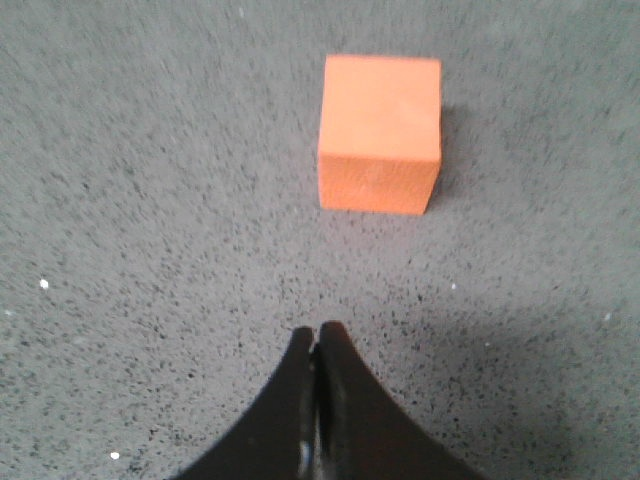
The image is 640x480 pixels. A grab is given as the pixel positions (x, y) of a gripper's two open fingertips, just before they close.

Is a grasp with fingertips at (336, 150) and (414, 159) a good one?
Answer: No

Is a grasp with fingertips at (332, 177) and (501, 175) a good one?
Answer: No

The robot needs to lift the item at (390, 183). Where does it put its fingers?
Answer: [[303, 136], [450, 145]]

